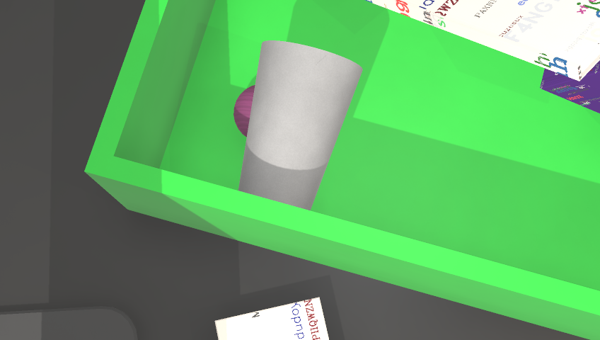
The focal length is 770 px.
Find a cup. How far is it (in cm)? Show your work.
Pixel: (295, 120)
Opposite edges: (251, 112), (337, 136)
Apparent size = √((337 − 251)² + (136 − 112)²) = 89 px
Physical size ≈ 5.9 cm
Depth = focal length × physical size / apparent size = 770 × 5.9 / 89 = 51.0 cm
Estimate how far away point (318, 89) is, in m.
0.49
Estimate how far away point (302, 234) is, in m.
0.45
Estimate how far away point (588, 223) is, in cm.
56.6
